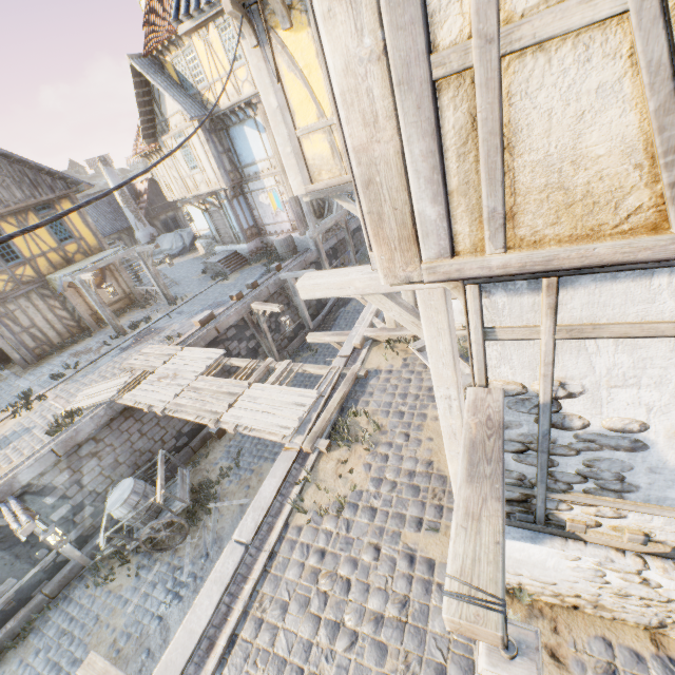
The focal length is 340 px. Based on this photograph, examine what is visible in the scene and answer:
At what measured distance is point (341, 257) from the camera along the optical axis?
19109 mm

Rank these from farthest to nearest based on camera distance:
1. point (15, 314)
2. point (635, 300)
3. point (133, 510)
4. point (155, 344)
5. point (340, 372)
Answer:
point (15, 314), point (155, 344), point (133, 510), point (340, 372), point (635, 300)

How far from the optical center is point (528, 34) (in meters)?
1.32

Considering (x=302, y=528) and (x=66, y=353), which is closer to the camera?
(x=302, y=528)

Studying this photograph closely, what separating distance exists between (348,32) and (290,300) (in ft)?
49.2

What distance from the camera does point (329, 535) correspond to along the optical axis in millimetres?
5051

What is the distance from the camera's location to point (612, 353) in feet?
7.08

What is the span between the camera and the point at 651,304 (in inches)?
75.4

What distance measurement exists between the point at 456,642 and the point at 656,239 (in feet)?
14.2

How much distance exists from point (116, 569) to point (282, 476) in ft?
23.7

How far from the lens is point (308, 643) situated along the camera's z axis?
404 centimetres

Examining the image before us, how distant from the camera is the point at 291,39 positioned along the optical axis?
17.9 ft

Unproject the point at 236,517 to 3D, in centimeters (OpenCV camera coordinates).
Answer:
(-286, 511, 959)

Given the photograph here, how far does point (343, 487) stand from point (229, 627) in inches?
91.3

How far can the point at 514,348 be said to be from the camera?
2387 mm

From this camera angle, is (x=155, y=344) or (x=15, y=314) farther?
(x=15, y=314)

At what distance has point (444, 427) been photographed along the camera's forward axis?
12.9ft

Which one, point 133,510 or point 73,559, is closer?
point 133,510

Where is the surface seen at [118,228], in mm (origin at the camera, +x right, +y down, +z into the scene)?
(-17792, -8874, 27438)

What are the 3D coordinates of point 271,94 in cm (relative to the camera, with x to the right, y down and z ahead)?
(-118, -436, 606)

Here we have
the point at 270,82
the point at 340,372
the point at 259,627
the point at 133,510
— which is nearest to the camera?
the point at 259,627

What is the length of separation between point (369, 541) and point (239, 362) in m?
6.36

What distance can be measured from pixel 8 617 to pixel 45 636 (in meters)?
1.16
